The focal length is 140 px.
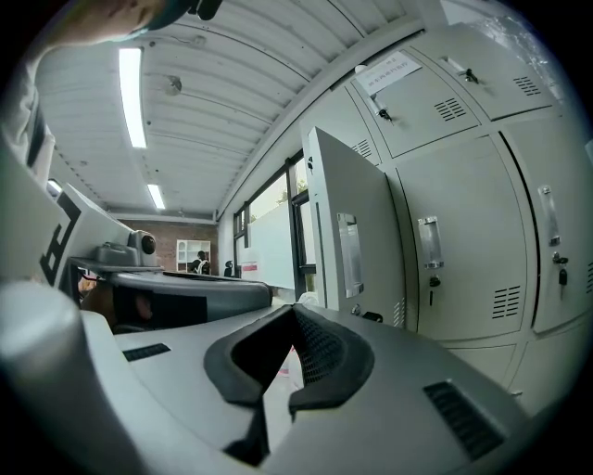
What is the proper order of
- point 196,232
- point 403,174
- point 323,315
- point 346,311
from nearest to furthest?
1. point 323,315
2. point 346,311
3. point 403,174
4. point 196,232

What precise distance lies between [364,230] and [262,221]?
8.117 ft

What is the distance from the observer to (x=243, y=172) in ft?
7.595

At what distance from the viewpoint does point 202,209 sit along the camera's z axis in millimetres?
3834

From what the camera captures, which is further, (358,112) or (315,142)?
(358,112)

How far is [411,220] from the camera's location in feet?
0.883

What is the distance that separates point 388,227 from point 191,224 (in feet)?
16.305

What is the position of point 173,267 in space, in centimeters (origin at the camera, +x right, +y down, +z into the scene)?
(-355.4, 98.7, 331.3)

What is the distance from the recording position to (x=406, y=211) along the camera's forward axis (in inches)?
11.09

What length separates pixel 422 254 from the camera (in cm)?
24.4

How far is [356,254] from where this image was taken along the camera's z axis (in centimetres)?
17.6

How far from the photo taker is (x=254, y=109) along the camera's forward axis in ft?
4.382

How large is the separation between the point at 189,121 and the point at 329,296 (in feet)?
7.612

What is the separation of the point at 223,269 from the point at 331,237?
4217 mm

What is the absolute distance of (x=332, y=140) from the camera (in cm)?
20.3

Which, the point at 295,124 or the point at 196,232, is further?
the point at 196,232

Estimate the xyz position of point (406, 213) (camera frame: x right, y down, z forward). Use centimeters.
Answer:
(26.9, -4.9, 28.2)
